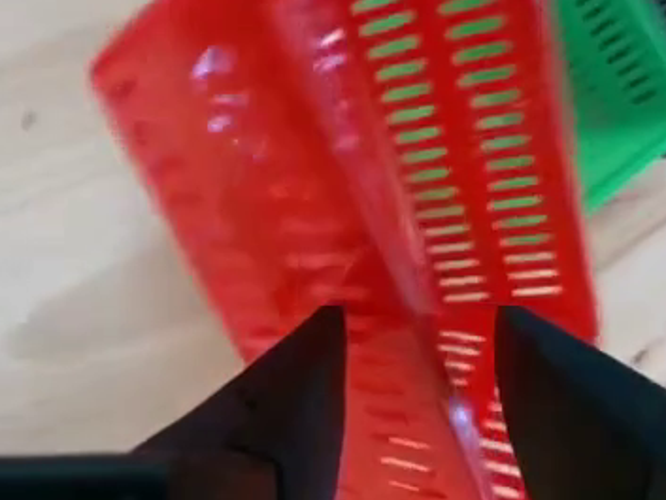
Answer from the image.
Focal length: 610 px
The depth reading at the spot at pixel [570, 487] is 77 mm.
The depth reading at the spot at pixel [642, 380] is 74 mm.
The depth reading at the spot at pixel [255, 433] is 64 mm.
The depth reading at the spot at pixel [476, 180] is 160 mm.
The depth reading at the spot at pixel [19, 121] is 217 mm.
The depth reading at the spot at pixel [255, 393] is 73 mm.
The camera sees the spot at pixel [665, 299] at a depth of 349 mm.
